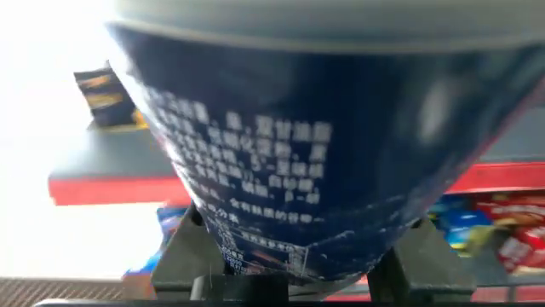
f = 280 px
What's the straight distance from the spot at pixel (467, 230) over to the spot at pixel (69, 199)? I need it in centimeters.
78.5 centimeters
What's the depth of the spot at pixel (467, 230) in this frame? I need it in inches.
About 25.3 inches from the camera.
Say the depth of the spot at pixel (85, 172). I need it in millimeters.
Looks like 354 millimeters.
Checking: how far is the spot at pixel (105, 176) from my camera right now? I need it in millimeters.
356 millimeters or so.
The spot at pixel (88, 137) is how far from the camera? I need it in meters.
0.388 meters or so.
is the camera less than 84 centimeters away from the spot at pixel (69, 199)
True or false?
True
